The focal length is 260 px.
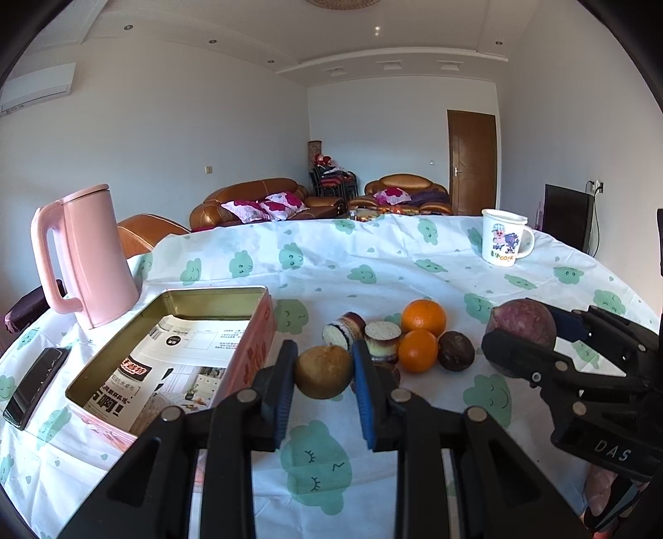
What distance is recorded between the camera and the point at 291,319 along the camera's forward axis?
294 millimetres

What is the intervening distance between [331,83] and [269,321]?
5.205m

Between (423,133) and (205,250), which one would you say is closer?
(205,250)

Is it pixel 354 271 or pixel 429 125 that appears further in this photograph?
pixel 429 125

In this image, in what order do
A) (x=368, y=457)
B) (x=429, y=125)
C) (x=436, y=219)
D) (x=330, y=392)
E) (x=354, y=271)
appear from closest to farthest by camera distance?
1. (x=330, y=392)
2. (x=368, y=457)
3. (x=354, y=271)
4. (x=436, y=219)
5. (x=429, y=125)

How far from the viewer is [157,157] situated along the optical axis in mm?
1921

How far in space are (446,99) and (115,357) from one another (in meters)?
4.964

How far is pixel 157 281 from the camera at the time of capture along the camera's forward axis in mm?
398

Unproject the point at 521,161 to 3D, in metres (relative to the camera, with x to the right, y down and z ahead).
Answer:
(2.871, -1.789, 2.537)

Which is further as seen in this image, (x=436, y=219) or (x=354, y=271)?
(x=436, y=219)

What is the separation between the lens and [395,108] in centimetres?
356.5

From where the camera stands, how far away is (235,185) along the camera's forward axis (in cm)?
281.9

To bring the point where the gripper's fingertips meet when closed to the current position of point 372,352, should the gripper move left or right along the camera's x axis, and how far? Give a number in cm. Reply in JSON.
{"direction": "right", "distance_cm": 4.2}

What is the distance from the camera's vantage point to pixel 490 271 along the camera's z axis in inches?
15.08

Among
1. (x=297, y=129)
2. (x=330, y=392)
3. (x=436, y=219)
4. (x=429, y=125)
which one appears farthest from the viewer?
(x=297, y=129)

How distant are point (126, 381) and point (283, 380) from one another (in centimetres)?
21.5

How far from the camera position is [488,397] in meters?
0.163

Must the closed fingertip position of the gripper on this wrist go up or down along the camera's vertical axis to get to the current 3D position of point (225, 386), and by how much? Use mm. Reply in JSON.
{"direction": "down", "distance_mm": 31}

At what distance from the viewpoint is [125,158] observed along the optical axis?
63.14 inches

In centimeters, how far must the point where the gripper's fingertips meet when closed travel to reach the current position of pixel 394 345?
10.1

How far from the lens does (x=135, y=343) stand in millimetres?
219

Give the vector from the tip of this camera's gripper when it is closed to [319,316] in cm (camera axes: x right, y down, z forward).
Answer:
(-0.6, 0.4, 16.4)

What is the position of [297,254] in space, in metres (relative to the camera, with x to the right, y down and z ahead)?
(-0.049, -0.052, 0.452)

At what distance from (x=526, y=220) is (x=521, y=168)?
3656 millimetres

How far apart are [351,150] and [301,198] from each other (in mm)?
1569

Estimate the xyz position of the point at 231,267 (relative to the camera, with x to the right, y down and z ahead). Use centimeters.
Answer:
(-16.7, -2.9, 43.6)

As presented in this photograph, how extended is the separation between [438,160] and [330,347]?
460.6 cm
